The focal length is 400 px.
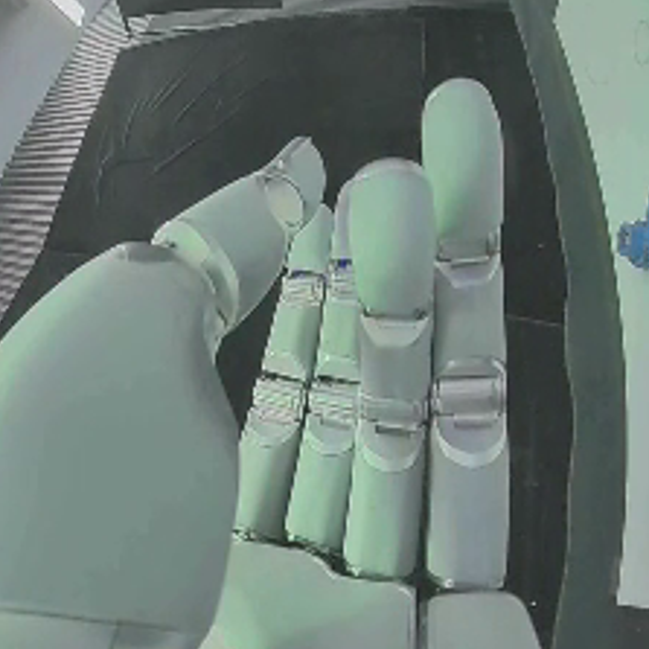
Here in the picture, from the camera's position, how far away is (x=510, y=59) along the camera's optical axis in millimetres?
974

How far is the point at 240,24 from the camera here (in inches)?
46.38

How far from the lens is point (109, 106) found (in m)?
1.14

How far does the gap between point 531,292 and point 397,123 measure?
1.447 ft

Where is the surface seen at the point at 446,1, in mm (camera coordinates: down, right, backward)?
(-781, 426, -1088)

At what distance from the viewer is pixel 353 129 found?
37.28 inches

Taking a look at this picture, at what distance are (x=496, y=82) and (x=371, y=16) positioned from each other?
41.7 centimetres

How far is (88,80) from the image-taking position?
1.23 metres

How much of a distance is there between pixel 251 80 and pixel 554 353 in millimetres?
948

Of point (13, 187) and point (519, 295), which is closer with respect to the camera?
point (519, 295)

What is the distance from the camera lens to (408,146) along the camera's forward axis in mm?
908

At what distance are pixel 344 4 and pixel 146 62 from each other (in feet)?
2.32

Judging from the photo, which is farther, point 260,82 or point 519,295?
point 260,82

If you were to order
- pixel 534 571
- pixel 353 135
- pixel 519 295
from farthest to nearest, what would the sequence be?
1. pixel 353 135
2. pixel 519 295
3. pixel 534 571

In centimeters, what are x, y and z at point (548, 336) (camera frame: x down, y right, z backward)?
(1.9, 44.0, -73.7)

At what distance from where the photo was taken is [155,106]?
1.09 meters

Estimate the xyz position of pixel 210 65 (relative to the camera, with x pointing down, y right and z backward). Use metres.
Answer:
(-0.663, -0.329, -1.118)

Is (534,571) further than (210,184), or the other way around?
(210,184)

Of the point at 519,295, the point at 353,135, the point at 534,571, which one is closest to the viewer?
the point at 534,571

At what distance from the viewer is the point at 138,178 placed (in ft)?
3.23

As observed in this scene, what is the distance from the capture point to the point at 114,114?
1.11 metres

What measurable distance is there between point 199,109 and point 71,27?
1.12 m

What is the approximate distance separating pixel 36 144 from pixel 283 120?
968mm
